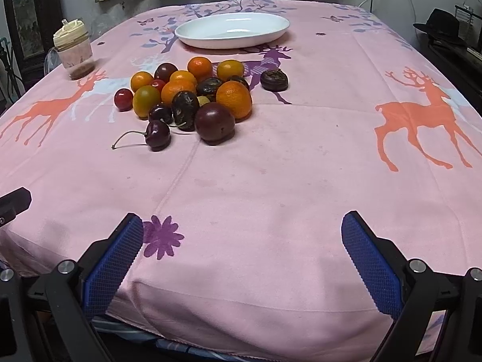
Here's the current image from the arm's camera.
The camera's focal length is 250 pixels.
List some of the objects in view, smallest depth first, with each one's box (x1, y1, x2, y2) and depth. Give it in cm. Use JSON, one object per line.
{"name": "orange tangerine", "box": [216, 81, 252, 119], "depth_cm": 26.5}
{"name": "orange tangerine", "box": [161, 79, 196, 105], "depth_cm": 28.9}
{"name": "red cherry tomato", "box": [114, 88, 133, 111], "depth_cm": 31.1}
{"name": "white oval plate", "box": [175, 12, 289, 49], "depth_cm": 55.6}

